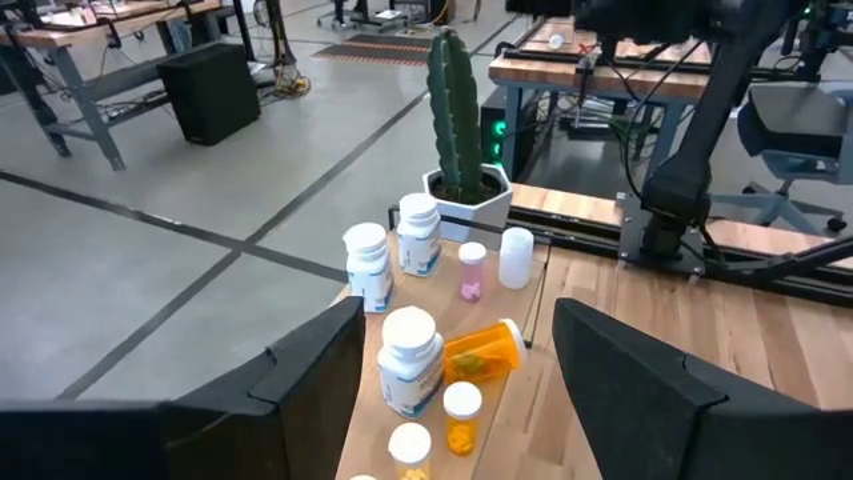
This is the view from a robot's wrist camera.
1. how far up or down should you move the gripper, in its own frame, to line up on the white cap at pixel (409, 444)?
16cm down
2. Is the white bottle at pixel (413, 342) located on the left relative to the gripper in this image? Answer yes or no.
yes
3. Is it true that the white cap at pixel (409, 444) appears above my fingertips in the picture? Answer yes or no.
no
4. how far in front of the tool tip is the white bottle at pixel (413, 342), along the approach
approx. 17cm
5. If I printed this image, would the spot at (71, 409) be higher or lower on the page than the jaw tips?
lower
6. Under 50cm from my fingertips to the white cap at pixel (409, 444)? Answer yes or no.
yes
